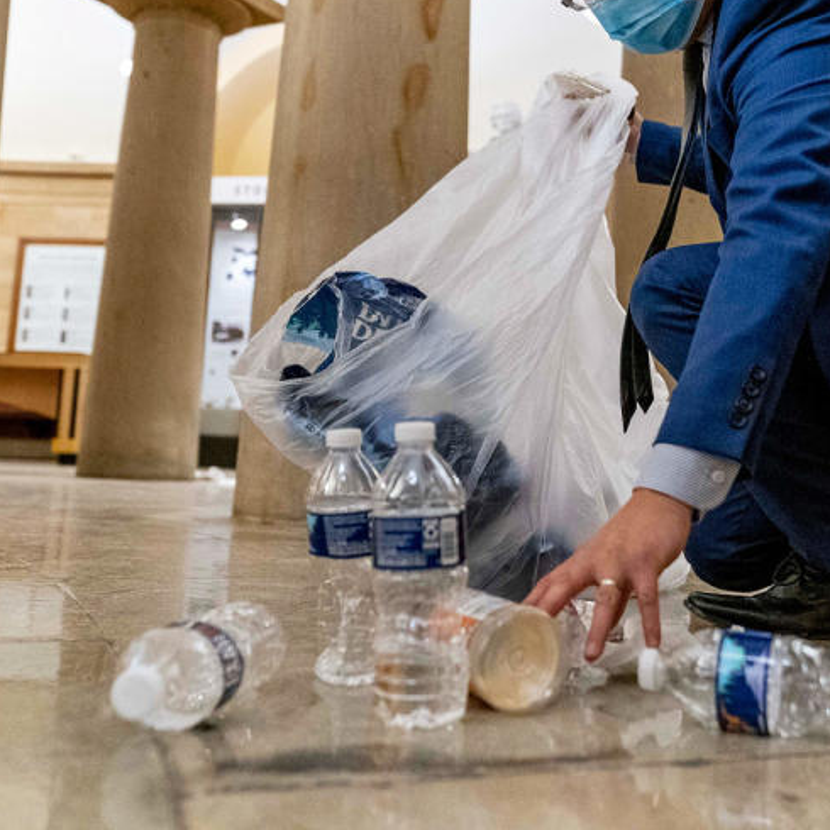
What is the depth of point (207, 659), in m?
1.098
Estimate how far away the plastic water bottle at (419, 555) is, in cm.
122.1
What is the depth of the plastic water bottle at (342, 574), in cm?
139.9
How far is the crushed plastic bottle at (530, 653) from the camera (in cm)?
123.8
